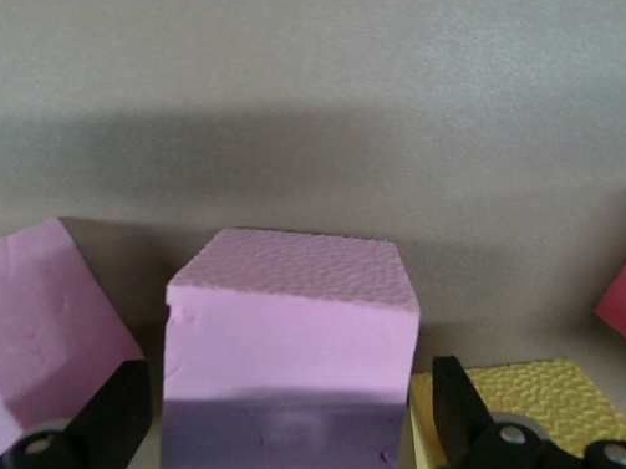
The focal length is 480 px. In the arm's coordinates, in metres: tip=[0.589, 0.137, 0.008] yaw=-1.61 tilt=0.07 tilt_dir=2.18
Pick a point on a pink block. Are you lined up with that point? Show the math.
Pink block: at (24, 335)
Spot straight below the gripper: (292, 363)
Error right in the image ~ -0.075 m
Error up in the image ~ 0.022 m
Image right, in the arm's axes = (cos(yaw), sin(yaw)) = (cos(-1.61), sin(-1.61)) = (-0.039, -0.999)
Image up, in the arm's axes = (-sin(yaw), cos(yaw)) = (0.999, -0.039)
Move = error right * image right + error up * image up = -0.075 * (-0.039, -0.999) + 0.022 * (0.999, -0.039) = (0.025, 0.074) m
New position = tip + move = (0.589, 0.137) + (0.025, 0.074) = (0.614, 0.211) m
Distance to move = sqrt(0.025**2 + 0.074**2) = 0.078 m
Lined up (within 0.02 m)? 0.078 >= 0.02, so no
